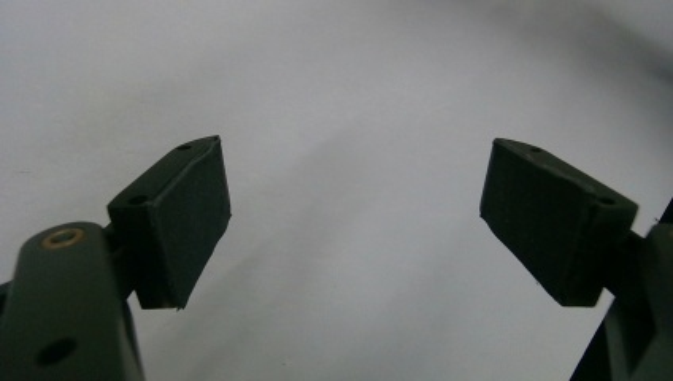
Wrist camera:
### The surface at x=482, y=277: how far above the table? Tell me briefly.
Relative to the table, the height of the surface at x=482, y=277 is 0.00 metres.

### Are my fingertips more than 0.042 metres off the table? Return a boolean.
True.

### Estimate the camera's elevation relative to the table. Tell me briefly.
The camera is 0.16 metres above the table.

